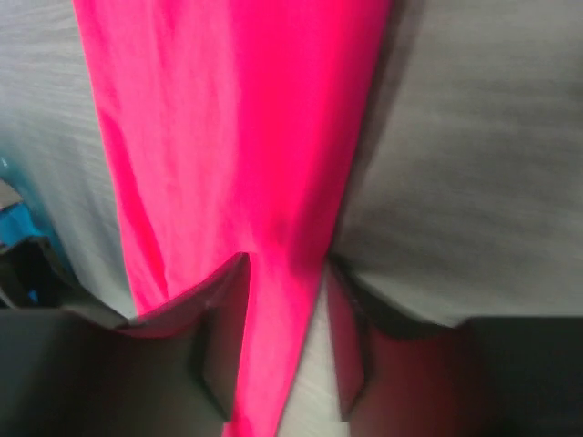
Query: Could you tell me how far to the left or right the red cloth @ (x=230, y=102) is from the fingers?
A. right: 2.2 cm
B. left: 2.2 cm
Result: B. left: 2.2 cm
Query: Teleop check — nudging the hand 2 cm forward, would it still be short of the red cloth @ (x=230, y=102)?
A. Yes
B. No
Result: A. Yes
